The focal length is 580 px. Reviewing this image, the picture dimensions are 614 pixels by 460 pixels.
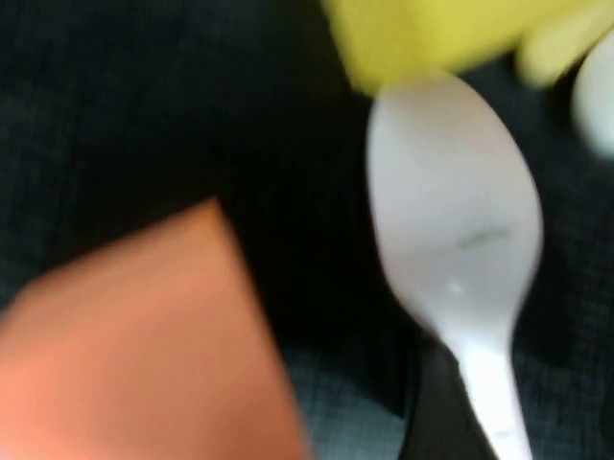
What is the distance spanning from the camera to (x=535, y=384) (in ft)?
0.433

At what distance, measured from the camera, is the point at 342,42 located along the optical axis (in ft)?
0.366

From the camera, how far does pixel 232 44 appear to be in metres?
0.108

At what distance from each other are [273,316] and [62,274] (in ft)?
0.131

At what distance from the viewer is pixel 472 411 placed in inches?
3.30

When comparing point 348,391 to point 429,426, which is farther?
point 348,391

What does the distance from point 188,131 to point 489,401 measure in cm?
7.9

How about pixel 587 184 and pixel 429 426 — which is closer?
pixel 429 426

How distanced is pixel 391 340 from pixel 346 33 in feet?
0.204

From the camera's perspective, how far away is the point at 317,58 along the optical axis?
11.1 centimetres

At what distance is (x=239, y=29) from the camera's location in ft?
0.353

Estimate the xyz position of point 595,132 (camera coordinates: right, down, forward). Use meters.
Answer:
(0.062, -0.022, 0.125)

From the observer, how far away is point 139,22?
104mm

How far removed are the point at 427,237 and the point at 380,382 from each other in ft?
0.110

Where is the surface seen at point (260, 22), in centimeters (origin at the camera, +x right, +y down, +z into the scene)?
(-0.8, -4.0, 10.8)

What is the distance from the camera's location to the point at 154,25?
0.342 ft

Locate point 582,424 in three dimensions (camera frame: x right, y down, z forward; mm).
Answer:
(65, 44, 136)

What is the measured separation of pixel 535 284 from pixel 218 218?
72 mm

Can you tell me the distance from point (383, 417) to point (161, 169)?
6.9 centimetres

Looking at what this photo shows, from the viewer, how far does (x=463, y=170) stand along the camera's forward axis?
0.372 feet
